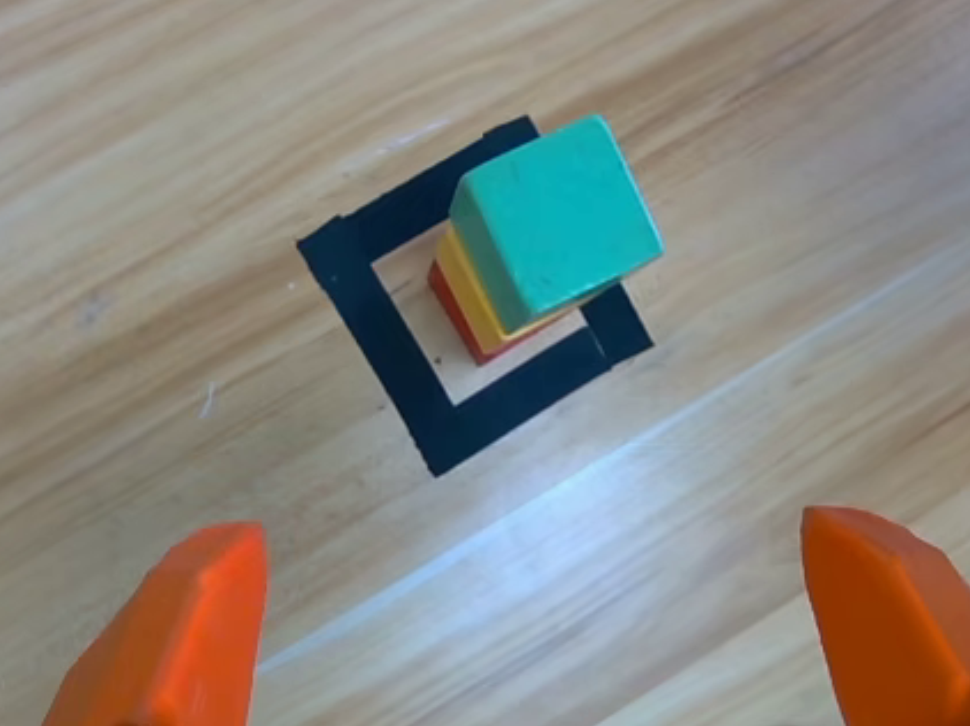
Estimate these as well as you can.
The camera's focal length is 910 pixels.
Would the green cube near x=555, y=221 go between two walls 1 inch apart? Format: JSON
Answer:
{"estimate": false}
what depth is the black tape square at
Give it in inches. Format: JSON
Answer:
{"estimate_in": 13.5}
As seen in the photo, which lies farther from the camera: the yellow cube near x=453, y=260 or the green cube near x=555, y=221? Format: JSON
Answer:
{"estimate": "yellow cube"}
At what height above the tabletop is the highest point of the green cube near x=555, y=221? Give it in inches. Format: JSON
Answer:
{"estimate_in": 4.8}
